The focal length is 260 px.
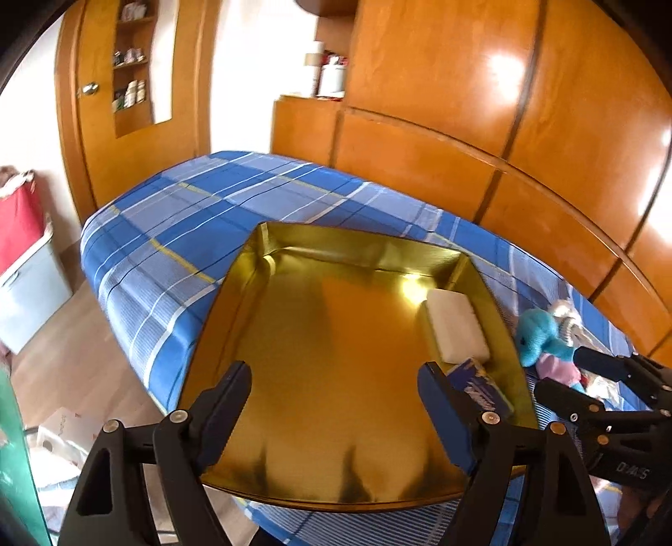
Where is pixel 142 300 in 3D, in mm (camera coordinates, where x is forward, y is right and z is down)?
(237, -220, 7)

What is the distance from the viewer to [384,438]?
7.17 inches

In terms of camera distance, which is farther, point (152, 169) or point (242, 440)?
point (152, 169)

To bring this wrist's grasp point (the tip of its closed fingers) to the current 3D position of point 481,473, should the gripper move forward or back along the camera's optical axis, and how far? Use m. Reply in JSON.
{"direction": "back", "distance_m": 0.082}

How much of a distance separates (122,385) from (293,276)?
778mm

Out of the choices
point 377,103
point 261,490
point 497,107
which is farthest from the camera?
point 377,103

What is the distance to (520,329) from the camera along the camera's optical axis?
0.798 feet

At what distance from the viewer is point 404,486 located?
15.3 centimetres

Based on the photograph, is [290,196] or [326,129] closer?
[290,196]

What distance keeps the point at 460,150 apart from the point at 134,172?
1.606 metres

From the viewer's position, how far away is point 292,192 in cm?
45.8

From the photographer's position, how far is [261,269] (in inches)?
11.71

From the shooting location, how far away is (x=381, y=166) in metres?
0.543

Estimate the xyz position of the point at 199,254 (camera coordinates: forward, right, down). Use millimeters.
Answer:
(299, -173, -50)

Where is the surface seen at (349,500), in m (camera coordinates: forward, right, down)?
(0.144, 0.011, 0.151)

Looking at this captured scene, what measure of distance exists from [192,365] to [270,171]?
503mm

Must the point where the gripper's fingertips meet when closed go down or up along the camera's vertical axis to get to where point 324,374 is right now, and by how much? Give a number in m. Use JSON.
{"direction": "down", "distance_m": 0.035}

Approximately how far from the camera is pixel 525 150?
1.134 ft

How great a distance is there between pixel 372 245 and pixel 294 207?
17.9cm

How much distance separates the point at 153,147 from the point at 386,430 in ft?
5.669

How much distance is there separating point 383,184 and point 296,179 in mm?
206

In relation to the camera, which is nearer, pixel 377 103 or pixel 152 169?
pixel 377 103

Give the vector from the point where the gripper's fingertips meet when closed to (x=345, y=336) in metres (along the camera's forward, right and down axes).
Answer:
(0.119, 0.011, 0.007)

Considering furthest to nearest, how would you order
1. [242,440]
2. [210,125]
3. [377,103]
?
[210,125] → [377,103] → [242,440]

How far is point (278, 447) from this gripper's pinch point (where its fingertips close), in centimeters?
9.9

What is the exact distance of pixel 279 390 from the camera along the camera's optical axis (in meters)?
0.201

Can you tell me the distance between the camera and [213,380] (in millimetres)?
190
